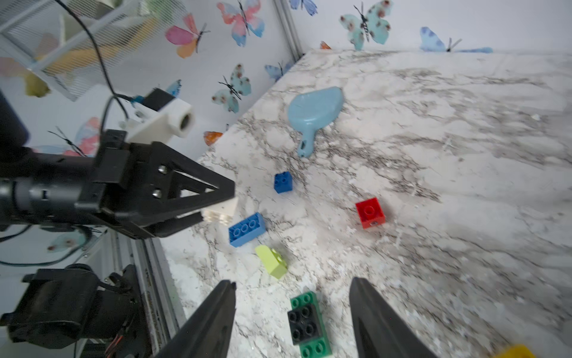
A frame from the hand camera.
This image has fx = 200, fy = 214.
**Taking depth into account, what's the distance between the blue oblong brick at (246, 229) and point (312, 22), in inches?**
24.0 inches.

**Taking depth into account, what's the distance between the small blue brick at (283, 182) and point (413, 172), in inches?**
8.5 inches.

**What's the distance from my viewpoint to the small blue brick at (283, 182), in inches?**
15.0 inches.

**How far does the camera sit from point (99, 149), in inches?**
5.6 inches.

**The blue oblong brick at (246, 229) nearer to the lens than point (478, 237)? (Y/N)**
N.

**which one closer to camera, point (413, 172) or point (409, 95)?**
Point (413, 172).

